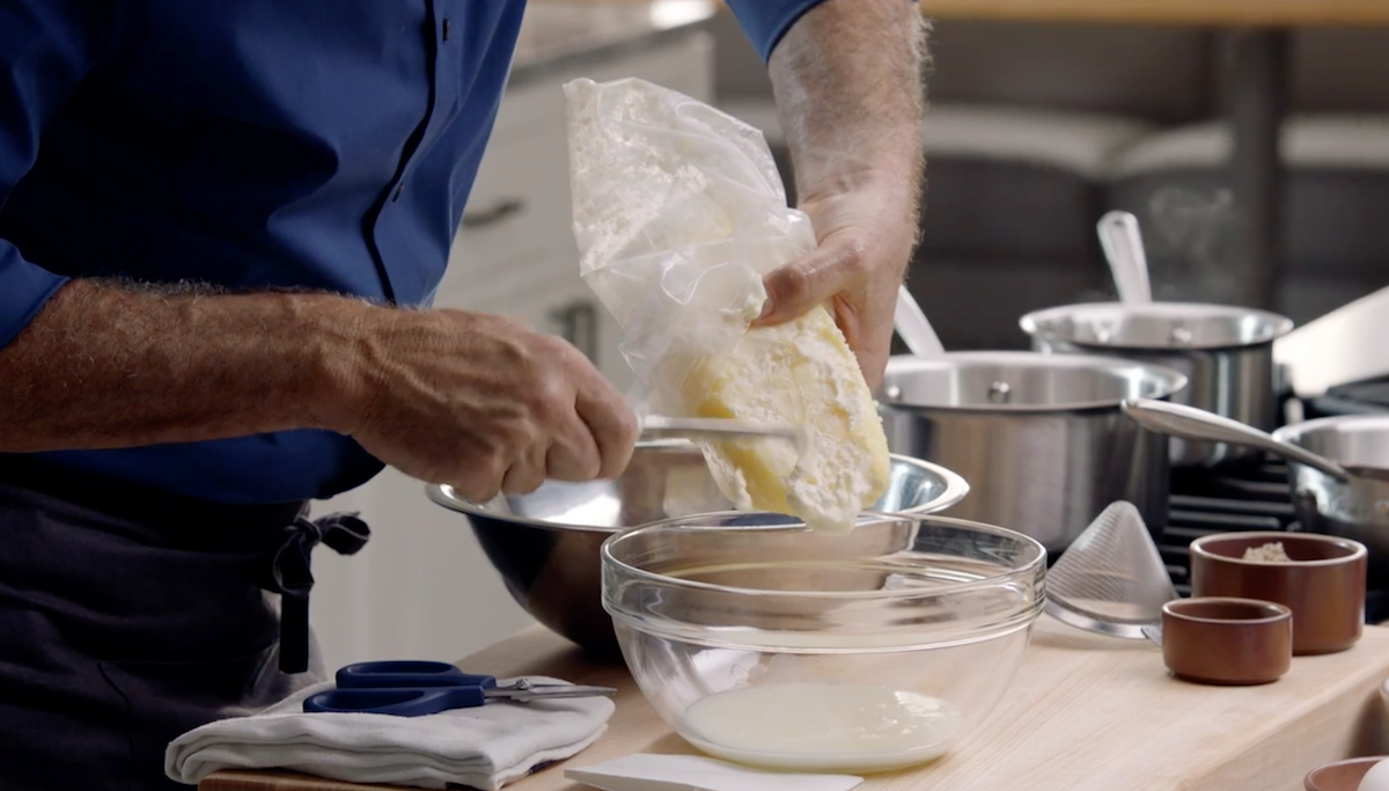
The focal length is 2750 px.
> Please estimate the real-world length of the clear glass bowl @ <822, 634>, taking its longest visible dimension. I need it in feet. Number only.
0.7
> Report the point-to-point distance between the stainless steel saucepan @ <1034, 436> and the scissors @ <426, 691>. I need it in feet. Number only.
1.6
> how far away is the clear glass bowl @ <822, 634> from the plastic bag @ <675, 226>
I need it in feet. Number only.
0.9
